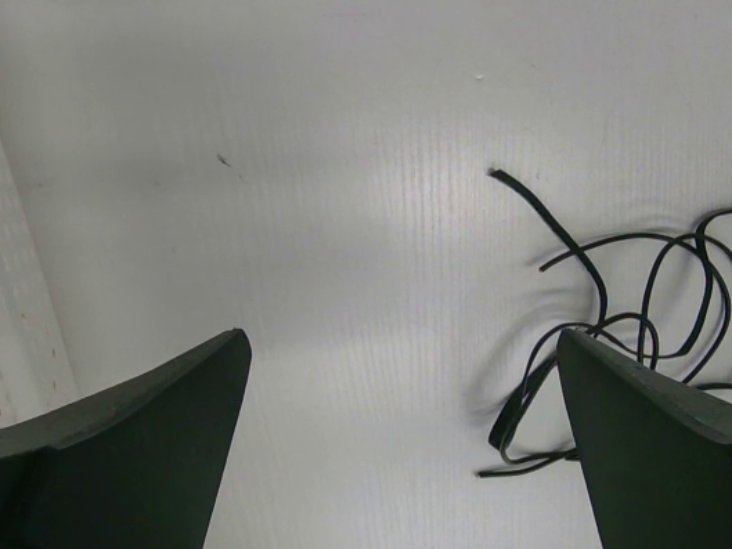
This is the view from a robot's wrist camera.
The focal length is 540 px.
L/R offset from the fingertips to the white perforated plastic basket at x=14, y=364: Left by 16.6 centimetres
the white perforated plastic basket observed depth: 22.9 centimetres
